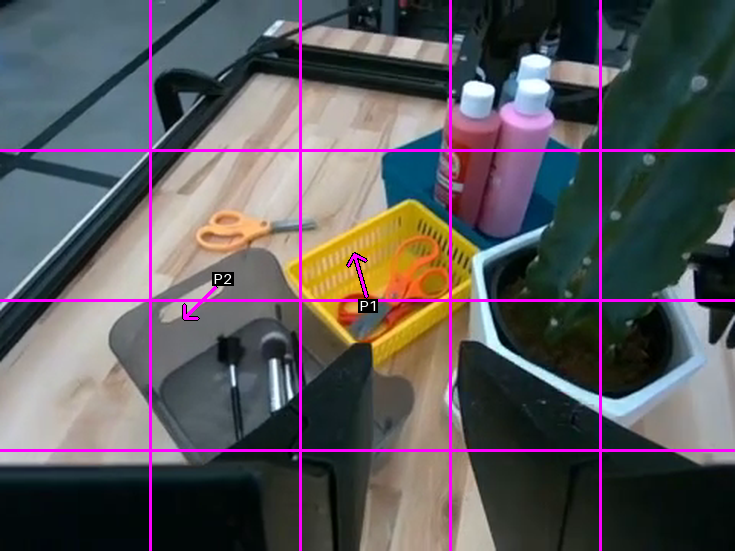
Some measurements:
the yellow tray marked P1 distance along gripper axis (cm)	35.5
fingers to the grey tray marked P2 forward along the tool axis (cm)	26.7
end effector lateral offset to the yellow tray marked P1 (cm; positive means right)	-3.3
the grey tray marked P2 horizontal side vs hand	left
